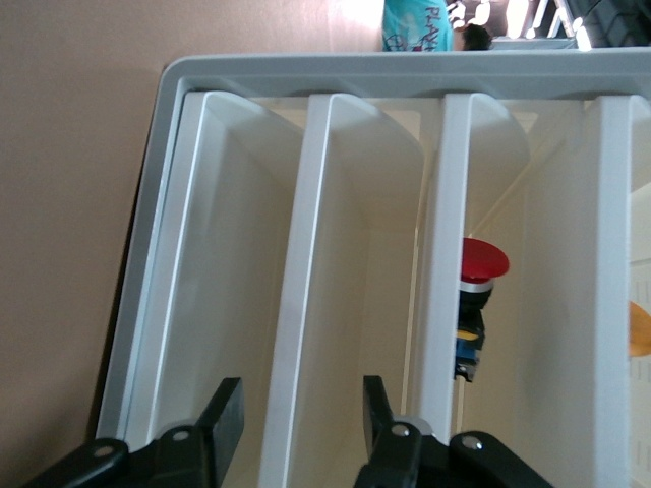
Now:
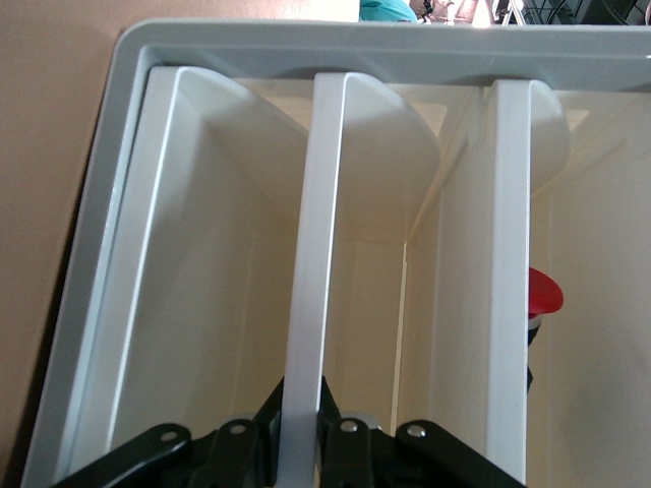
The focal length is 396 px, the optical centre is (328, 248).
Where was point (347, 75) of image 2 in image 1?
[332, 96]
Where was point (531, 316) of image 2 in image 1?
[483, 281]
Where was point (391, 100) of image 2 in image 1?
[368, 111]
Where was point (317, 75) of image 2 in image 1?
[311, 96]
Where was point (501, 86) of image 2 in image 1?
[449, 99]
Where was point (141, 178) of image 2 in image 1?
[180, 176]
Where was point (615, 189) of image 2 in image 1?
[561, 177]
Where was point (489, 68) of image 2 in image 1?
[441, 85]
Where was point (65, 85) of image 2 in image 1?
[127, 112]
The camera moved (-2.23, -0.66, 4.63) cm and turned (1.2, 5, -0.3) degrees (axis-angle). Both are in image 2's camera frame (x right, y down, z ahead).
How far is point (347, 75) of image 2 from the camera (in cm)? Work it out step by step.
Same point in image 1: (332, 96)
Lens distortion: small
With the camera's turn undone = (332, 96) rotated by (-1.2, -5, 0.3) degrees = (298, 105)
Parallax in x = 298 - 347 = -49 px
Pixels from centre = 298 - 328 = -30 px
Depth = (focal length × move right - pixels from centre × move ahead) / parallax = (396 × (-2.23) - (-30) × 4.63) / (-49) = (-883.08 - (-138.9)) / (-49) = -744.18 / (-49) = 15.2 cm
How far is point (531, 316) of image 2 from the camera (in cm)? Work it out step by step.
Same point in image 1: (483, 281)
Lens distortion: small
With the camera's turn undone = (483, 281) rotated by (-1.2, -5, 0.3) degrees = (444, 289)
Parallax in x = 444 - 531 = -87 px
Pixels from centre = 444 - 328 = 116 px
Depth = (focal length × move right - pixels from centre × move ahead) / parallax = (396 × (-2.23) - 116 × 4.63) / (-87) = (-883.08 - 537.08) / (-87) = -1420.16 / (-87) = 16.3 cm
